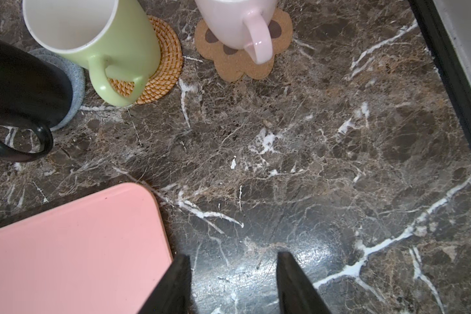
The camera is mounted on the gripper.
- How much do the fingers need to go left or right to get in line with the green cup at [85, 17] in millimeters? No need to be exact. Positive means left.
= +151
- What vertical jog, in the gripper's frame, puts the fingertips in line with the green cup at [85, 17] in millimeters? No need to be exact. Count down as positive.
= -93
- How far forward of the tool tip is the paw-shaped coaster at [233, 62], along the tool axis in millimeters? No need to be exact.
= 212
- relative position of the white-pink mug at [244, 0] wrt fingertips in gripper coords
Answer in millimeters. No need to be exact. Use signs: + is left and down and forward.
= [-6, -101, +123]
- Work out how much the end effector should move sideways and vertically to point at the paw-shaped coaster at [233, 62]. Answer in millimeters. No need to be exact. Positive means left and down.
= [+2, -49]
- In the direction the gripper is pointing, how far off is the green cup at [85, 17] in millimeters? No need to be exact.
= 185
